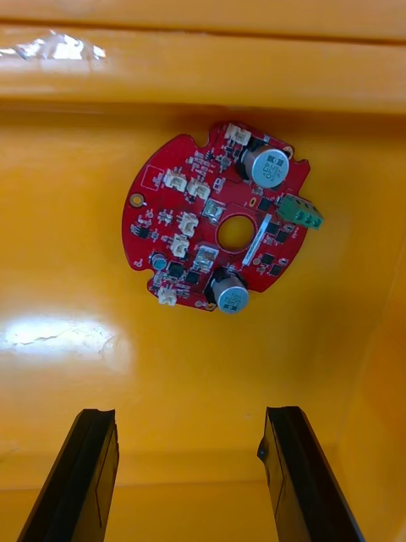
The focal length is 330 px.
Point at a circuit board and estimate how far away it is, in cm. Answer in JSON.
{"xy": [218, 219], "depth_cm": 15.3}
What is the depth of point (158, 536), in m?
0.236
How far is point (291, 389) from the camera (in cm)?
21.8
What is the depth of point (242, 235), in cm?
16.1
